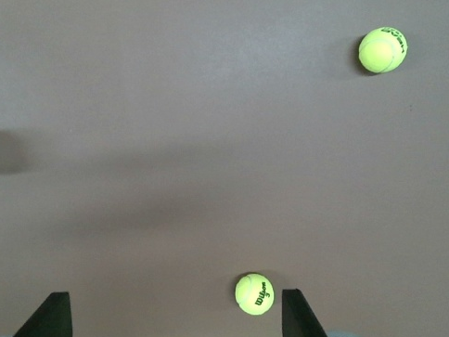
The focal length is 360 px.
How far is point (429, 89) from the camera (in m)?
0.58
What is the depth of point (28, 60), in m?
0.60
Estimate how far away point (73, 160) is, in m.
0.63
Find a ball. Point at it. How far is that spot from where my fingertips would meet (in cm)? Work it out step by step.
Where the fingertips would meet: pixel (177, 295), depth ≈ 16.4 cm
Ball: pixel (382, 47), depth ≈ 52.0 cm
Forward = object depth − fingertip depth = 52.0 − 16.4 = 35.6 cm
Right of the fingertips ≈ 27.6 cm
Down from the fingertips ≈ -23.0 cm
Straight-line distance = √(forward² + right² + down²) = √(35.6² + 27.6² + (-23.0)²) = 50.6 cm
